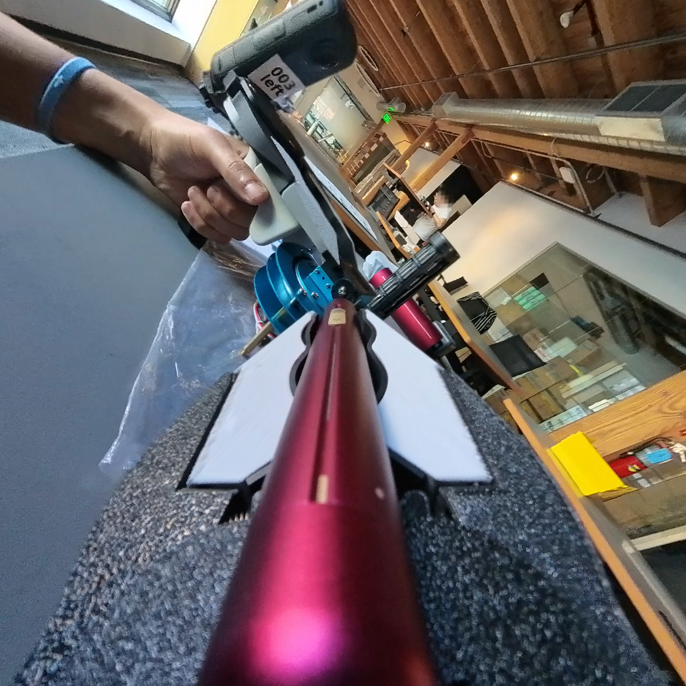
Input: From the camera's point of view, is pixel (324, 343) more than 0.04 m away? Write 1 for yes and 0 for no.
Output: 1
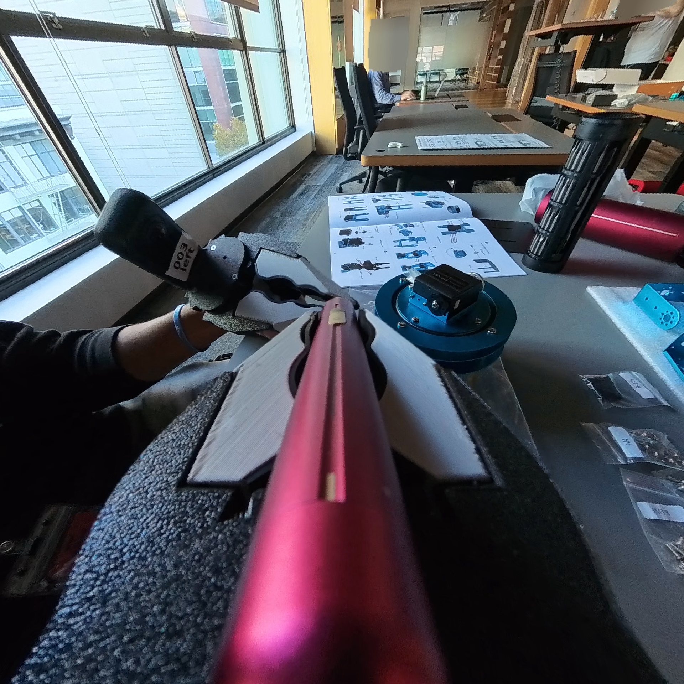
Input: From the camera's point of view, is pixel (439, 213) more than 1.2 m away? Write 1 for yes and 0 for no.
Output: 0
